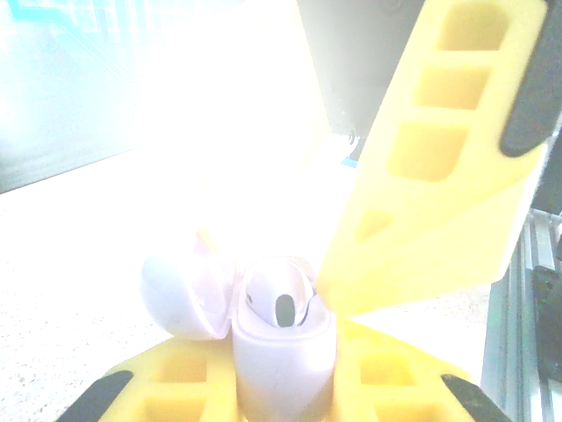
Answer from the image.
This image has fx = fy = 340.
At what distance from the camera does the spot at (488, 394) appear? 0.331 m.
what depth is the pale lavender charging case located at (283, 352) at 0.057 m.
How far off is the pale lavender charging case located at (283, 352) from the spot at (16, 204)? 0.625 m.
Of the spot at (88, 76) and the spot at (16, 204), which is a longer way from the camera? The spot at (88, 76).
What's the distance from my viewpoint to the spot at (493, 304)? 0.438 m.
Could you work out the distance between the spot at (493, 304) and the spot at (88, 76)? 0.739 m.
